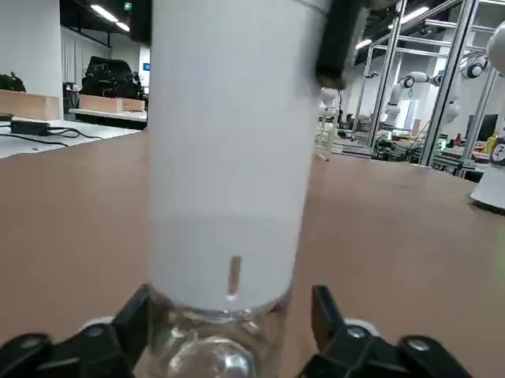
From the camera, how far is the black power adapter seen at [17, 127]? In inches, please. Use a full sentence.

Seen from the camera, the black power adapter seen at [17, 127] lies at a depth of 33.2 inches.

